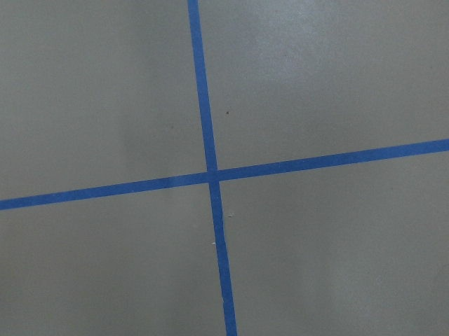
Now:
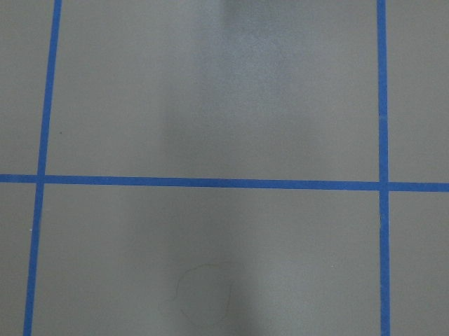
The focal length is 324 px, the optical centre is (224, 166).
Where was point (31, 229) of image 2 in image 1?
[214, 242]
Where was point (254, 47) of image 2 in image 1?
out of view
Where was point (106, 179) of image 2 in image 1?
[301, 162]
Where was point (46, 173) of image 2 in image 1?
[219, 168]
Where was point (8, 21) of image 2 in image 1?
out of view
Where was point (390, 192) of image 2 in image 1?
out of view
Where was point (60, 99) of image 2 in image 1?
[218, 71]
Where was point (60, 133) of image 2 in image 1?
[227, 114]
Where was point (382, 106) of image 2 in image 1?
out of view
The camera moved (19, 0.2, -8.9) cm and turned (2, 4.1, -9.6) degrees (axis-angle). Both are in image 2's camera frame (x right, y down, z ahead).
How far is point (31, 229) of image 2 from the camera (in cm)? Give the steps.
In image 1: (214, 242)
Lens distortion: small
With the camera's turn undone = (214, 242) rotated by (-2, -4.1, 9.6) degrees = (177, 250)
Parallax in x = 177 - 31 = 146 px
Pixels from centre = 177 - 224 = -47 px
Depth = (focal length × move right - pixels from centre × move ahead) / parallax = (324 × 19 - (-47) × (-8.9)) / 146 = (6156 - 418.3) / 146 = 5737.7 / 146 = 39.3 cm
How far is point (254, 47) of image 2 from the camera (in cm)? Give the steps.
In image 1: out of view, so can't triangulate
Depth by eye ≈ 39.2 cm
